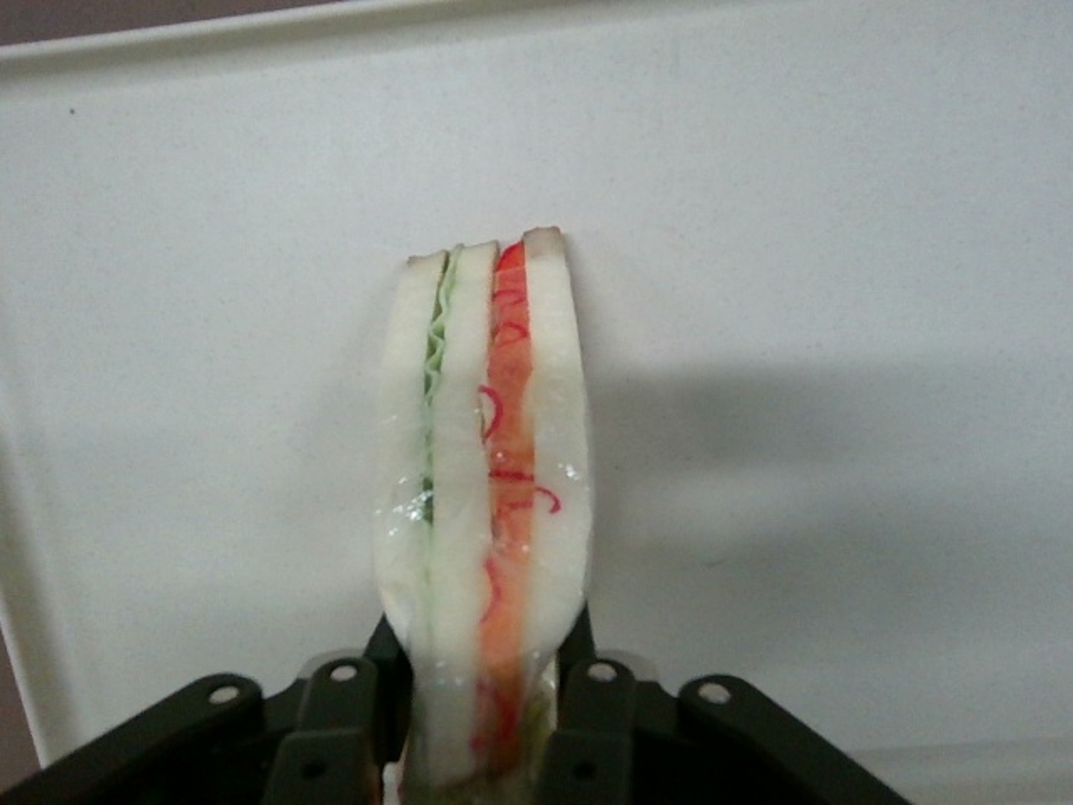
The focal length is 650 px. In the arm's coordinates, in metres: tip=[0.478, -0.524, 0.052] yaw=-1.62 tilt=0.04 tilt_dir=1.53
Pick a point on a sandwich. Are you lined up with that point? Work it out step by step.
Sandwich: pixel (487, 503)
Going straight down, the gripper lands at: (492, 619)
Offset right in the image: about 0.002 m
Offset up in the image: about 0.038 m
Image right, in the arm's axes = (cos(yaw), sin(yaw)) = (cos(-1.62), sin(-1.62)) = (-0.049, -0.999)
Image up, in the arm's axes = (-sin(yaw), cos(yaw)) = (0.999, -0.049)
Move = offset right * image right + offset up * image up = 0.002 * (-0.049, -0.999) + 0.038 * (0.999, -0.049) = (0.038, -0.004) m
Target = tip + move = (0.478, -0.524) + (0.038, -0.004) = (0.516, -0.528) m
Length of the move = sqrt(0.038^2 + (-0.004)^2) = 0.038 m
Lined up (within 0.02 m)? 0.038 >= 0.02, so no
